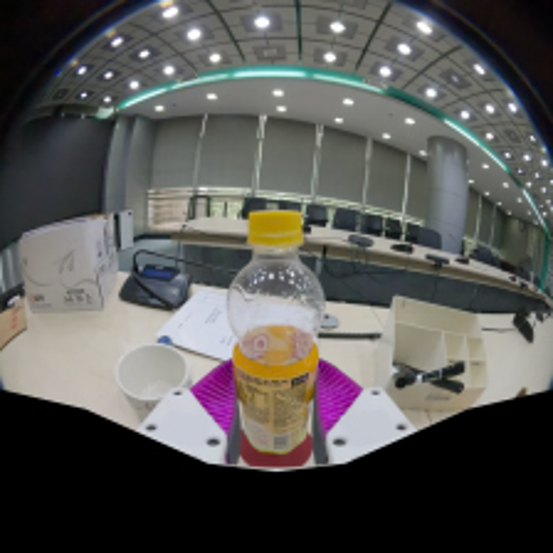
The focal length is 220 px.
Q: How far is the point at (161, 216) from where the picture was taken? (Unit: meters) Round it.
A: 4.70 m
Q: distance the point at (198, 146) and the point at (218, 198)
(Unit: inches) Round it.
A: 56 in
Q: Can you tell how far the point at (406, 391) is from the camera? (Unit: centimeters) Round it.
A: 23 cm
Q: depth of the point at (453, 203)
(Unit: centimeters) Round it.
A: 281 cm
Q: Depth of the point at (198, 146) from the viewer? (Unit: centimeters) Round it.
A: 419 cm
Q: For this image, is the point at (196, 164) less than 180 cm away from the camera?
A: no
